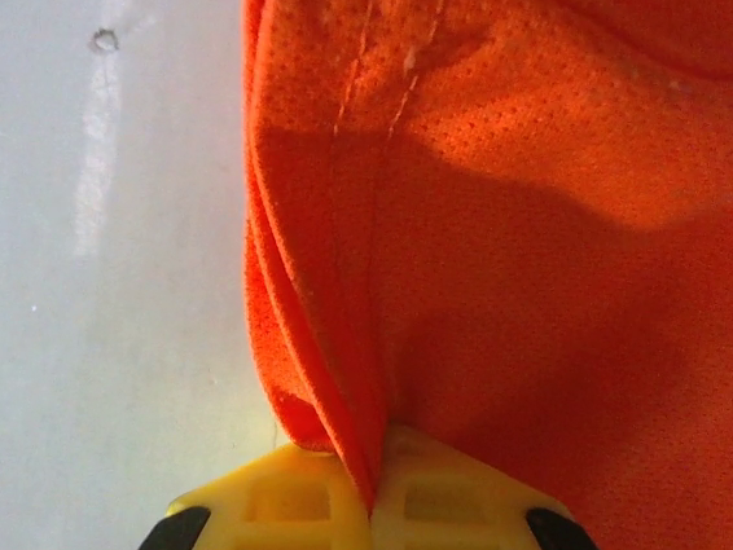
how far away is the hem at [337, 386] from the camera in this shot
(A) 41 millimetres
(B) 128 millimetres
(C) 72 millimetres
(C) 72 millimetres
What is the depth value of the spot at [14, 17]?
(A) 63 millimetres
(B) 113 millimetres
(A) 63 millimetres
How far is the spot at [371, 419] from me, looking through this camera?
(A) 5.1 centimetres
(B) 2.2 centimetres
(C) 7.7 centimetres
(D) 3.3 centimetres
(C) 7.7 centimetres
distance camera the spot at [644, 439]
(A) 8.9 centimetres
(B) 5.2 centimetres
(A) 8.9 centimetres
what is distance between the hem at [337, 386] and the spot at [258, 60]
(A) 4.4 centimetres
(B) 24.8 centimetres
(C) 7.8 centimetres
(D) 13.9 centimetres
(A) 4.4 centimetres
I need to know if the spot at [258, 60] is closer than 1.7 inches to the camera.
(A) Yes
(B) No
(B) No
